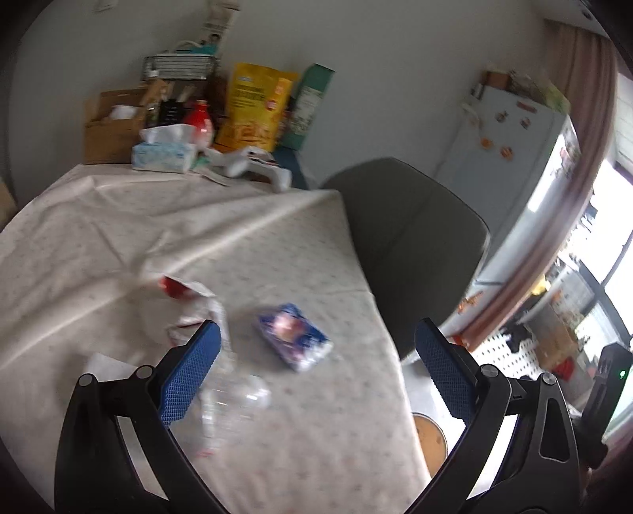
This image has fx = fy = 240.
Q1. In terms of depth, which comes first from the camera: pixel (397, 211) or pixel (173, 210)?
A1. pixel (173, 210)

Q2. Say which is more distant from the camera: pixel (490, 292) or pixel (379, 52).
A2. pixel (490, 292)

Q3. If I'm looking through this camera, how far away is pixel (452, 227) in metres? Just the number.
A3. 0.476

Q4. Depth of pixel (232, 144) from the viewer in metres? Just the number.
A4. 0.670

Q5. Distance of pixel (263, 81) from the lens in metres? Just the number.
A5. 0.581

